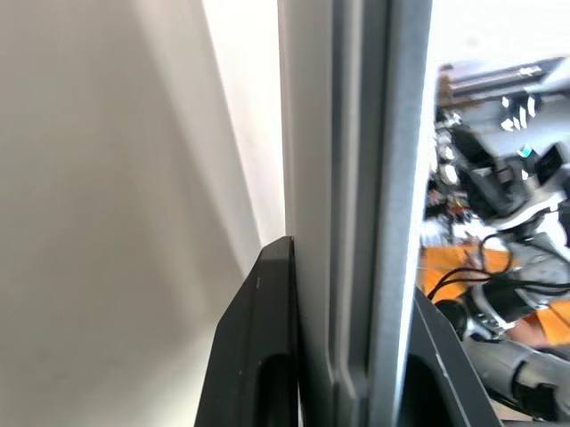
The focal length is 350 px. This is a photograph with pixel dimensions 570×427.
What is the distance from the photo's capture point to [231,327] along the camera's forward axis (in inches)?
2.52

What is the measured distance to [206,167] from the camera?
20.0 cm

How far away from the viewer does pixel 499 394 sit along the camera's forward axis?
0.421m

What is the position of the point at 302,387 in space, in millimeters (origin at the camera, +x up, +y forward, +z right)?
(-34, 67, 3)

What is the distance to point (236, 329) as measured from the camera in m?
0.064

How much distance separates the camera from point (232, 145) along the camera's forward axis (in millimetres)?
228

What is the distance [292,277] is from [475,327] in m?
0.483

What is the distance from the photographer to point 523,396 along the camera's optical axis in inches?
15.69

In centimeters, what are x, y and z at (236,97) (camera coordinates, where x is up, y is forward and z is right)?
(7.8, 24.0, -3.3)

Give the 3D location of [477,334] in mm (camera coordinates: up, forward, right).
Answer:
(-164, 462, 257)

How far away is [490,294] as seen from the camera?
45.7 centimetres

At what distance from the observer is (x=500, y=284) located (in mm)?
453

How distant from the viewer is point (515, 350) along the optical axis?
16.97 inches

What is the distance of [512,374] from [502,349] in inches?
1.34
